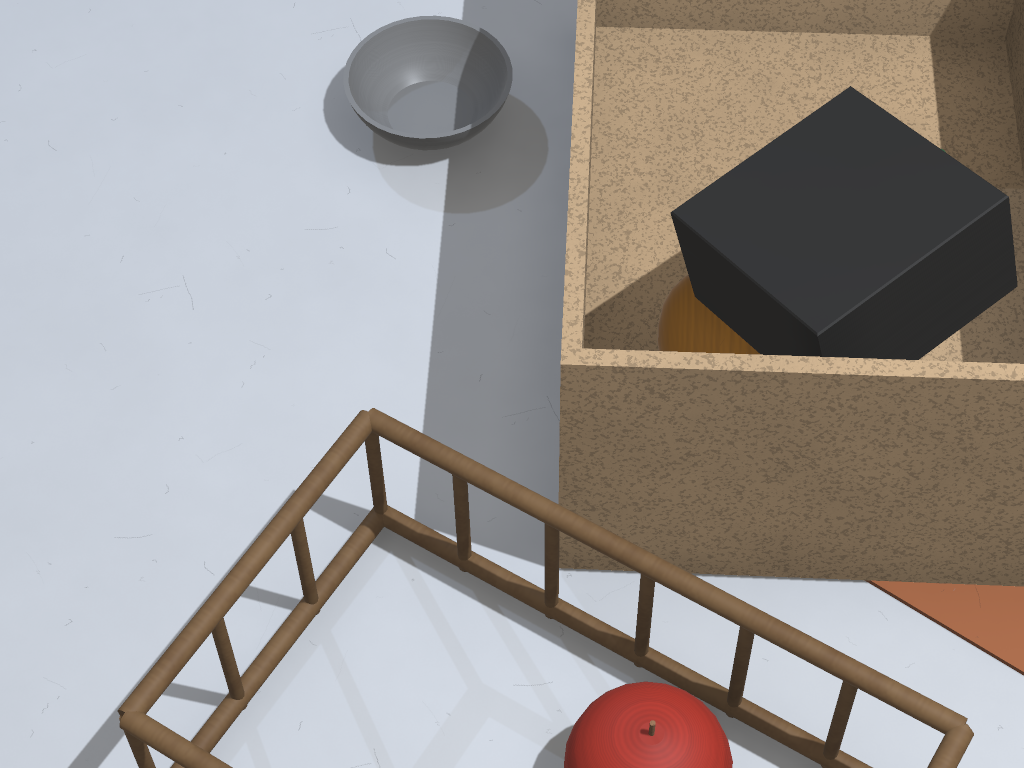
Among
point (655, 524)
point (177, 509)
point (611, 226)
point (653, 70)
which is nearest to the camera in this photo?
point (655, 524)

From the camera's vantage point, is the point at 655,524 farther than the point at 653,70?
No

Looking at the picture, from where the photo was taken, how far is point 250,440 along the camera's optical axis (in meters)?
0.990

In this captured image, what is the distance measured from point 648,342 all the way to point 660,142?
143mm

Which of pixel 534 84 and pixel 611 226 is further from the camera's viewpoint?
pixel 534 84

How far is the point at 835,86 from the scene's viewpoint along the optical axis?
1.122 m

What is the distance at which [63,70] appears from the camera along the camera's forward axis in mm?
1145

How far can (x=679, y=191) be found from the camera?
3.532 ft

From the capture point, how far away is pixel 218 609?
82.6 cm

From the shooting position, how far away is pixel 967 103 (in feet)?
3.650

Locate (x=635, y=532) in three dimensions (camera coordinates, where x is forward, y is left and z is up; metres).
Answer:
(0.910, -0.058, -0.070)

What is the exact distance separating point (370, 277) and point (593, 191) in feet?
0.443

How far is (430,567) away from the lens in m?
0.946

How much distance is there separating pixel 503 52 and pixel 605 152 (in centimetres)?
8.3

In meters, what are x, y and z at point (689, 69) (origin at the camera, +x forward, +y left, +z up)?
(1.131, -0.104, 0.185)

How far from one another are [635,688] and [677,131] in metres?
0.384

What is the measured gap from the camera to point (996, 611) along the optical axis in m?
0.924
